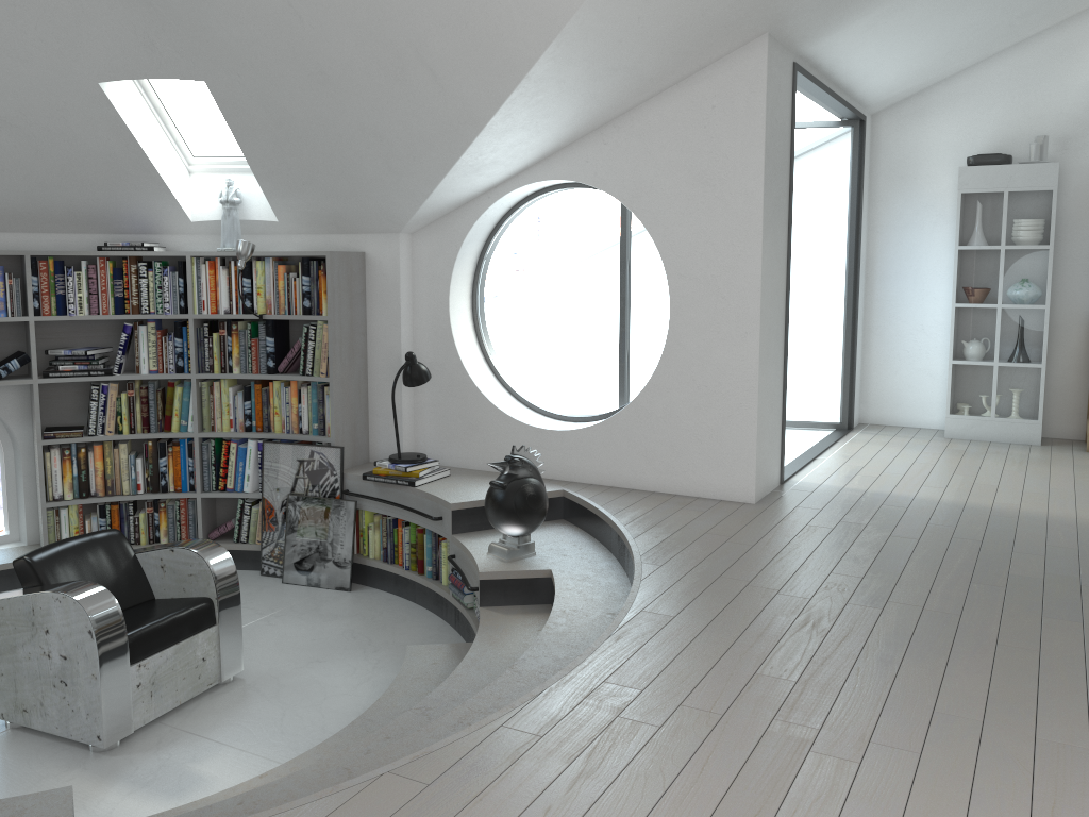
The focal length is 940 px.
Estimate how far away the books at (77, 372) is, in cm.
598.3
